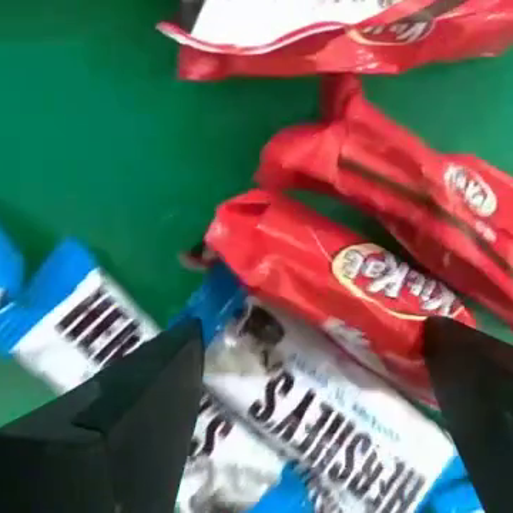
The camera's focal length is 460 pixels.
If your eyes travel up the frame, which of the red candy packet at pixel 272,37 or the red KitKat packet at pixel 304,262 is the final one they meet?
the red candy packet
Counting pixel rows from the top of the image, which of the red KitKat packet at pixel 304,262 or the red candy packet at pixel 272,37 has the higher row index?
the red KitKat packet
